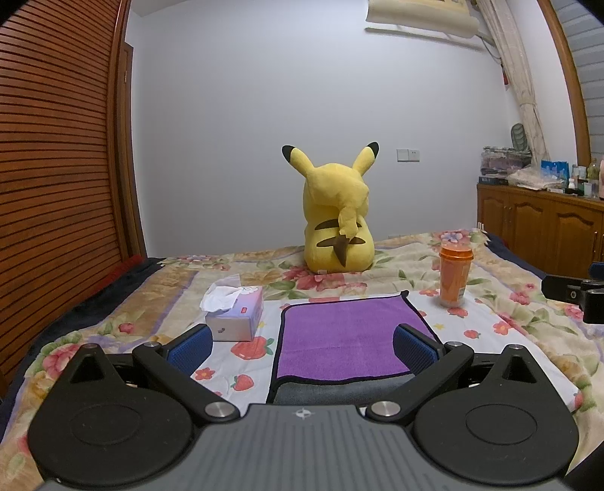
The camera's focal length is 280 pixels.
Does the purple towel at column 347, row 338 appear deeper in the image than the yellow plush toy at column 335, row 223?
nope
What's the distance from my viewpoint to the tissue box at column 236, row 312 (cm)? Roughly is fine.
51cm
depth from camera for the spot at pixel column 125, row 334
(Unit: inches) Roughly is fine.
21in
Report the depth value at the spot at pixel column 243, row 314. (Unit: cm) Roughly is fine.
51cm
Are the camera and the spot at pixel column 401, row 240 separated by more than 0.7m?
yep
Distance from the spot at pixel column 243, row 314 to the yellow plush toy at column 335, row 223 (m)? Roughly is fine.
0.47m
